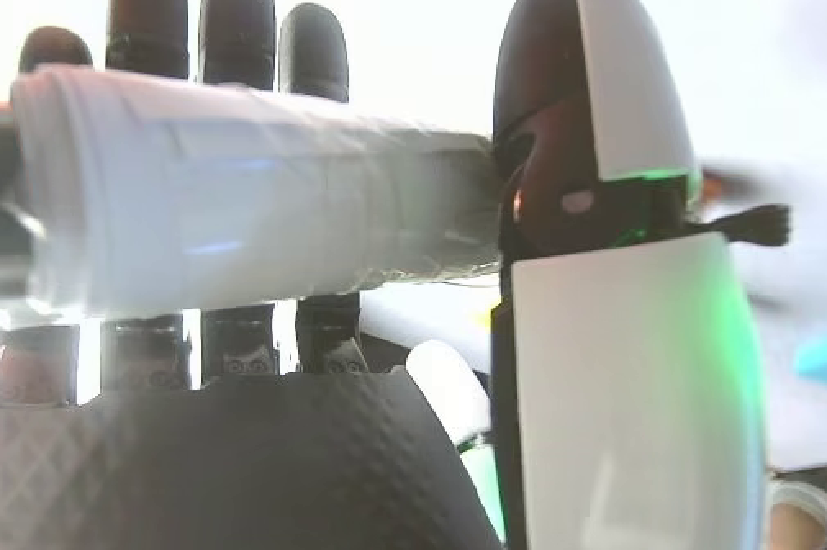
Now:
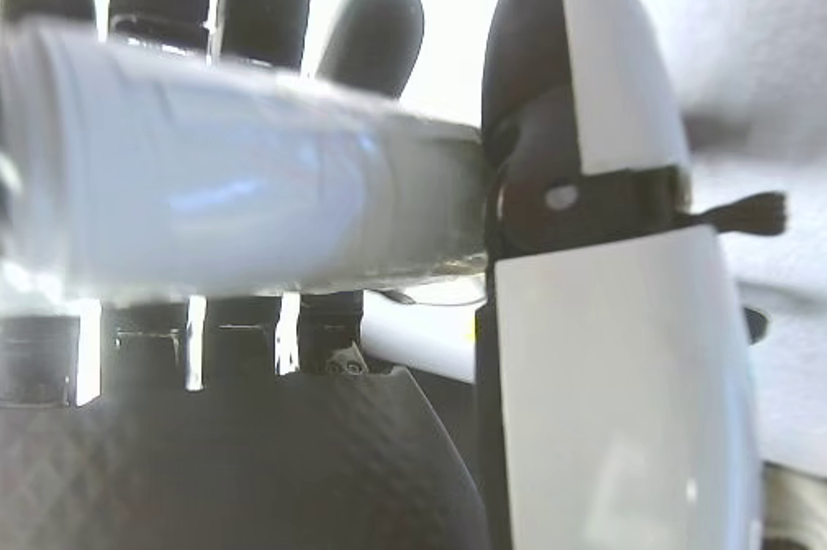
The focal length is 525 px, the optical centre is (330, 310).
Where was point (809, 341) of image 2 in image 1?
[764, 348]
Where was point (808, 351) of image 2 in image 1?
[761, 356]
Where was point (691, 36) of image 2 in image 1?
[756, 123]
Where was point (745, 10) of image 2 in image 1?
[798, 114]
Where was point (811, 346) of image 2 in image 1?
[765, 352]
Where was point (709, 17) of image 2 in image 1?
[773, 113]
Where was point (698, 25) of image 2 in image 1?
[764, 117]
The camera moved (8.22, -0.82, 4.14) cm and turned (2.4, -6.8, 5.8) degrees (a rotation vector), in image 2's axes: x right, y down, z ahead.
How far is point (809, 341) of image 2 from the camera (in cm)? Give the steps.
Match in image 1: (764, 348)
Lens distortion: too large to triangulate
Depth by eye ≈ 26.1 cm
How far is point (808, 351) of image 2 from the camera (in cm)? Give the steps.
Match in image 1: (761, 356)
Lens distortion: too large to triangulate
Depth by eye ≈ 27.1 cm
